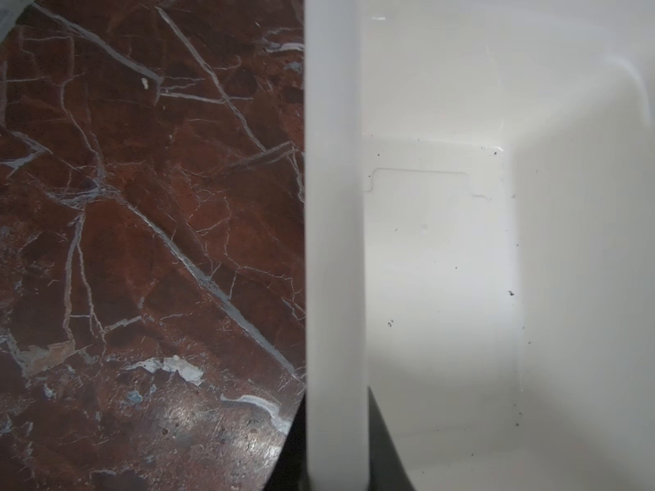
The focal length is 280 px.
Prompt: From where this photo was taken, how far away is the point at <193, 445>? Reply in plain English.
Response: About 216 millimetres.

Prompt: Could you work out the distance between the point at <237, 284> and the point at <156, 463>? Reply in plain English.
Response: Roughly 136 millimetres in a straight line.

Prompt: distance camera the point at <249, 199>
Reply in plain English.
Response: Roughly 234 millimetres from the viewpoint.

Prompt: Report the depth value at the point at <237, 284>. Reply in plain English.
Response: Approximately 228 millimetres.

Prompt: How far away does the point at <215, 361> sit from the point where this was shot? Reply in plain English.
Response: Estimated at 222 millimetres.

Prompt: What distance separates the point at <173, 134> from the camera? Reply in plain English.
Response: I'd estimate 230 millimetres.

Prompt: Give me the range from the camera to the point at <156, 463>. Reply in plain English.
Response: Estimated at 212 millimetres.

Prompt: What's the camera depth reading for the point at <154, 431>? Reply in plain English.
Response: Maybe 214 millimetres.

